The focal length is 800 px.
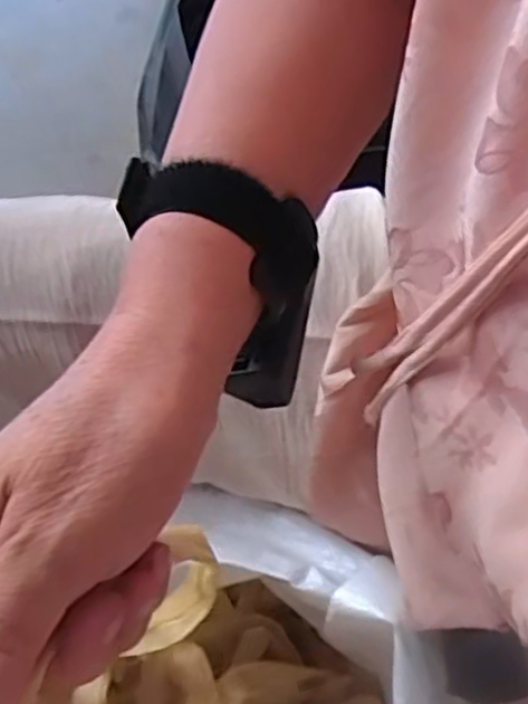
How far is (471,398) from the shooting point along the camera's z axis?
0.226m

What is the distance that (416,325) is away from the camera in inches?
9.07

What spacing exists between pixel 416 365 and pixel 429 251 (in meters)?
0.034

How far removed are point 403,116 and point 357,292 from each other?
0.199 meters

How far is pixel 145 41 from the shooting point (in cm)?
99.5

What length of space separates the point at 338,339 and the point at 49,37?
799 millimetres

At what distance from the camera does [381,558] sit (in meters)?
0.443

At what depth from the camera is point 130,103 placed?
3.219 feet

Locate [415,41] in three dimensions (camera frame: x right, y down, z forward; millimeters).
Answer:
(42, -84, 212)

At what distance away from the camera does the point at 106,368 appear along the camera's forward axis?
229 millimetres

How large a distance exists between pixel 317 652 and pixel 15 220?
13.75 inches

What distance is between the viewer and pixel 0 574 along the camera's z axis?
20.7 centimetres

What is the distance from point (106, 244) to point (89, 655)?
0.235m

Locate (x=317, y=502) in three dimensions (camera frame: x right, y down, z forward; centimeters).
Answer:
(3.0, 8.0, 42.5)

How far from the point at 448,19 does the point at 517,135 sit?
42mm

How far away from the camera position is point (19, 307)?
0.405m

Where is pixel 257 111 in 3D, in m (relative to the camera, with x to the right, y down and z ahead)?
(-0.001, -0.079, 0.262)

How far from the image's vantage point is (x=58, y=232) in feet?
1.367
